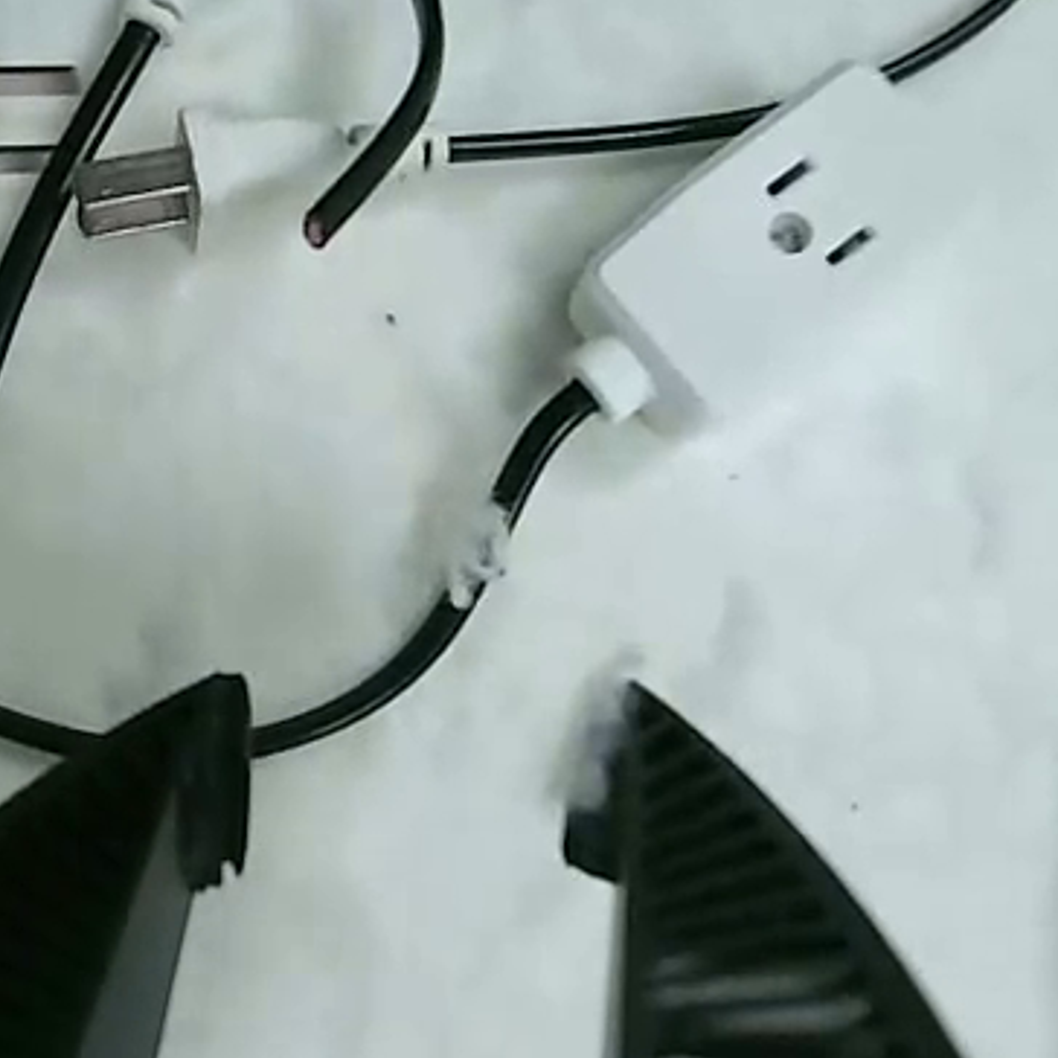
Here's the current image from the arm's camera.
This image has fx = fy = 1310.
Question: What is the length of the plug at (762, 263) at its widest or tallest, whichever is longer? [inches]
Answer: 2.1 in.

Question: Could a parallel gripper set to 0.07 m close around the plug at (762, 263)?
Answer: Yep.

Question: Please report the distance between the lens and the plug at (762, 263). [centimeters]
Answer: 17.4 cm.

